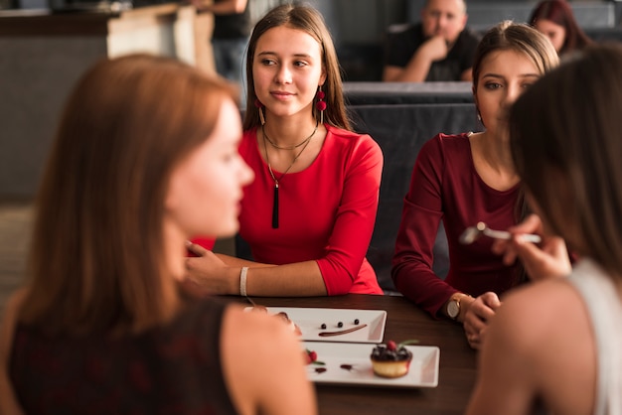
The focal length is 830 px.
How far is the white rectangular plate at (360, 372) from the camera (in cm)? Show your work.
Opposite edges: (306, 366), (439, 371)
Real span ~ 23.3 cm
Span in pixels = sqrt((439 - 306)**2 + (371 - 366)**2) = 133 px
Distance = focal length * real span / span in pixels = 830 * 23.3 / 133 = 145.4 cm
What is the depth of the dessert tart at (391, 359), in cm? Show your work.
Opposite edges: (370, 357), (412, 357)
Real span ~ 7.3 cm
Span in pixels = 412 - 370 = 42 px
Distance = focal length * real span / span in pixels = 830 * 7.3 / 42 = 144.3 cm
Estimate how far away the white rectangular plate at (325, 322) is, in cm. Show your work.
Opposite edges: (266, 309), (386, 314)
Real span ~ 24.5 cm
Span in pixels = sqrt((386 - 266)**2 + (314 - 309)**2) = 120 px
Distance = focal length * real span / span in pixels = 830 * 24.5 / 120 = 169.5 cm
